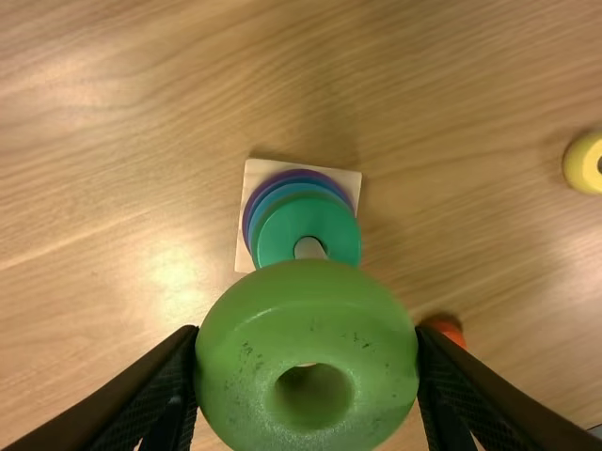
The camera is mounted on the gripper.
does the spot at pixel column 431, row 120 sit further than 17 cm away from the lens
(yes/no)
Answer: Yes.
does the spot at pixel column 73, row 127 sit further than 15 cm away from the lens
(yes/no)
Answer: Yes.
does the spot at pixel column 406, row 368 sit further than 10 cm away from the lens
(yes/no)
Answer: No.
